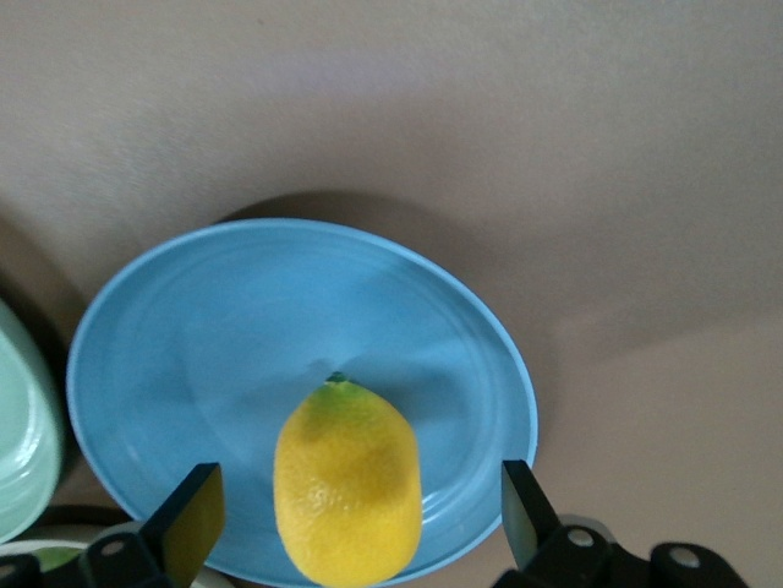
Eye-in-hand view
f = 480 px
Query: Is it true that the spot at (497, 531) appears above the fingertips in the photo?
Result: No.
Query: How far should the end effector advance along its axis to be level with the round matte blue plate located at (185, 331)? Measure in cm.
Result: About 4.9 centimetres.
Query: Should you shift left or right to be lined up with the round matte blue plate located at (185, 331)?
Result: Left.
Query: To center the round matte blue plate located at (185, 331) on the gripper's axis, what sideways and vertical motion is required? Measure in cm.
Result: Left 8.1 centimetres, then up 3.9 centimetres.
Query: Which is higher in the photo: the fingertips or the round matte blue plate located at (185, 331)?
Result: The round matte blue plate located at (185, 331).
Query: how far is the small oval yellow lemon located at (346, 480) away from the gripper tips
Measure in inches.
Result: About 0.8 inches.
